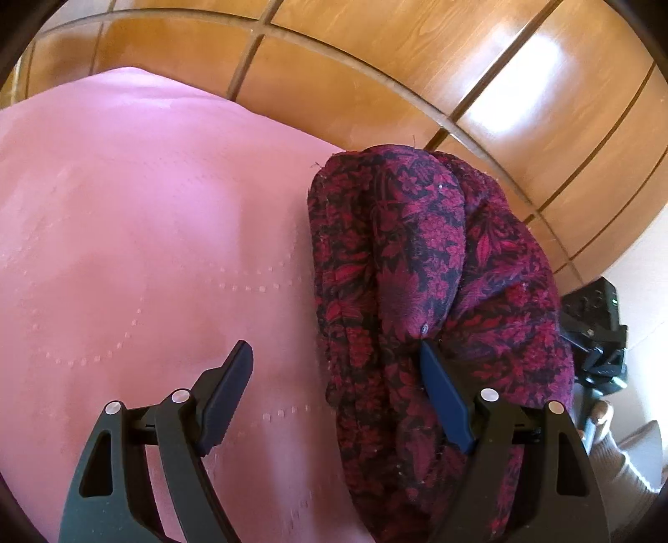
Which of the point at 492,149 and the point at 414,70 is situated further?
the point at 492,149

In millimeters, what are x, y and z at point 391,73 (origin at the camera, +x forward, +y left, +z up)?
(336, -103, 360)

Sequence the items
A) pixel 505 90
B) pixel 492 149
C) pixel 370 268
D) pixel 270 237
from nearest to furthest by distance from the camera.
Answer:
pixel 370 268 < pixel 270 237 < pixel 505 90 < pixel 492 149

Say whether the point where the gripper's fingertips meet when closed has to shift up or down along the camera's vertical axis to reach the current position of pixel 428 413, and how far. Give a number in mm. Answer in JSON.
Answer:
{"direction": "down", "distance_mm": 26}

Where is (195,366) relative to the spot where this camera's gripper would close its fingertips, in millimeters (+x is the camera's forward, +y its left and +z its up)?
(8, 87, -21)

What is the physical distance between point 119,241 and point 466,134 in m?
0.590

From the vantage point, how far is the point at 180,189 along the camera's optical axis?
8.25 inches

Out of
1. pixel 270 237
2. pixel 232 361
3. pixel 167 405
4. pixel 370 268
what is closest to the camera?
pixel 167 405

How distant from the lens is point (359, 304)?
5.49 inches

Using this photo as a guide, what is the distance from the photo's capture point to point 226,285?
0.185m

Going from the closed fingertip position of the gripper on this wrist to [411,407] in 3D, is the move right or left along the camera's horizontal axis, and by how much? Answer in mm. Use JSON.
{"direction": "right", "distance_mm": 36}

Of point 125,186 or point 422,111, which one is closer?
point 125,186

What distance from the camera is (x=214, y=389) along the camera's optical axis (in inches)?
3.08

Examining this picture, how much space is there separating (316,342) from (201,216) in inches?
5.90

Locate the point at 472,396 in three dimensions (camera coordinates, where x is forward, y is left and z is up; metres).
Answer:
(0.074, -0.049, -0.041)

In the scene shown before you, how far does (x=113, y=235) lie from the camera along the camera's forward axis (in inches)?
6.00

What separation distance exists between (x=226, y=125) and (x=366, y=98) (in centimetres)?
25.4

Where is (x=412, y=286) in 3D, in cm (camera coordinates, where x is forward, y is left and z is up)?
(11.7, -3.8, -0.4)

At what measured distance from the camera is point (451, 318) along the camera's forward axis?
12.2 centimetres

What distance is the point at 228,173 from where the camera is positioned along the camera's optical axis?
247mm

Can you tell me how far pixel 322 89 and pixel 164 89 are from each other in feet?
0.938

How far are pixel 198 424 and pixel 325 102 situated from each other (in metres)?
0.487

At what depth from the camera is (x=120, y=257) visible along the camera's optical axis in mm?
147

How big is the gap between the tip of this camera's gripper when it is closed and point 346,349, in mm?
9

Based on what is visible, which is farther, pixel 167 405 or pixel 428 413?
pixel 428 413

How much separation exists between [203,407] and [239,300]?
12.2 centimetres

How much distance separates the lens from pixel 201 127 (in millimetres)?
268
